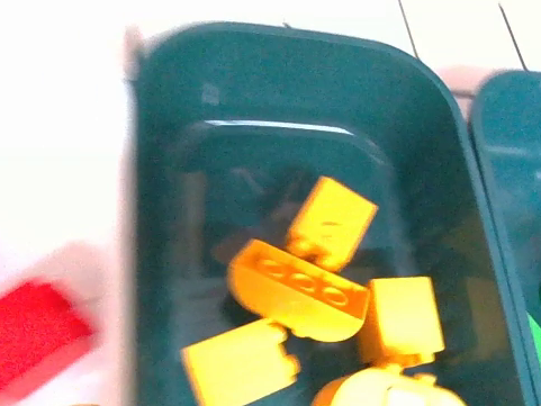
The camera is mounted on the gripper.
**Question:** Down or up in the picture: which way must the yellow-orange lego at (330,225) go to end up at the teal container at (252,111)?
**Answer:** up

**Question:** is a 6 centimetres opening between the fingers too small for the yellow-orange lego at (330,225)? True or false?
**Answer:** false

